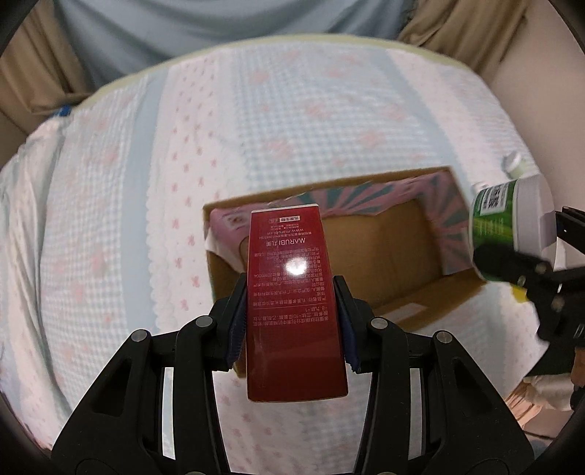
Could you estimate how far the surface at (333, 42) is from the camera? 16.9 inches
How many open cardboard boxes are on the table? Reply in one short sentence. There is one open cardboard box on the table.
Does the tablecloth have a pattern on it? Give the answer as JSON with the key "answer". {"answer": "yes"}
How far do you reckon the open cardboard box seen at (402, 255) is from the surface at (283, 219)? 9.7 inches
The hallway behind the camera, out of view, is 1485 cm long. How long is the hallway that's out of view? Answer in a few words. 1485 cm
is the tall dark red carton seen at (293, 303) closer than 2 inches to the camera No
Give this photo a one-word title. Unpacking
